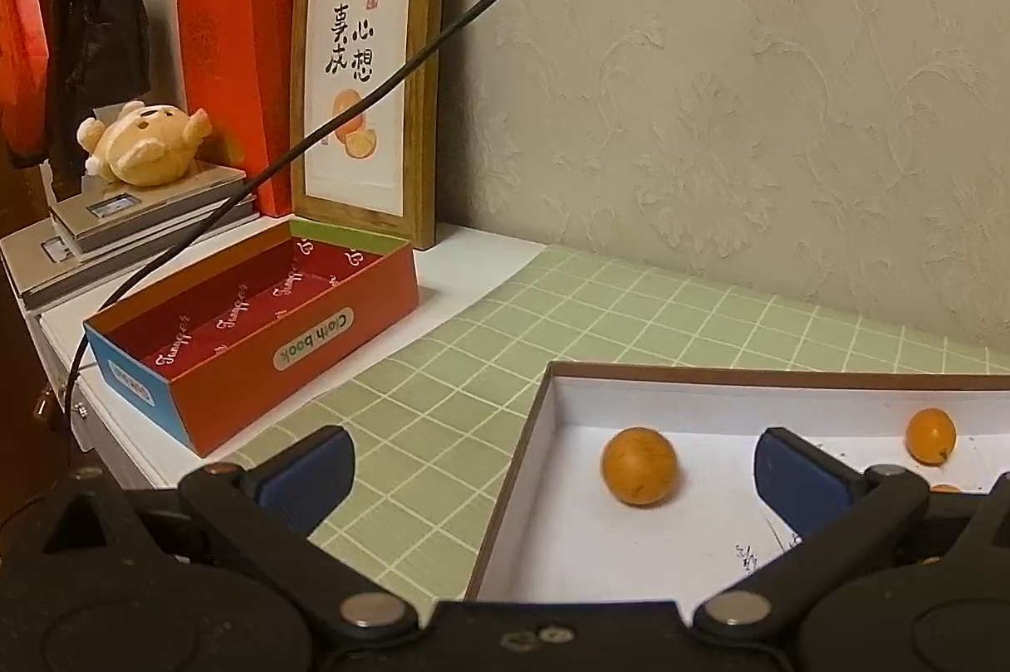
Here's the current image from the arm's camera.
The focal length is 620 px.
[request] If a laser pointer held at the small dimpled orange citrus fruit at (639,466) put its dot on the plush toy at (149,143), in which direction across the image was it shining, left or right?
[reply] left
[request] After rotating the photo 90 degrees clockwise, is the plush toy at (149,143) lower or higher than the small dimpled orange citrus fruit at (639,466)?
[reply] higher
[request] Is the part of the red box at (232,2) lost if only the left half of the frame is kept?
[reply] no
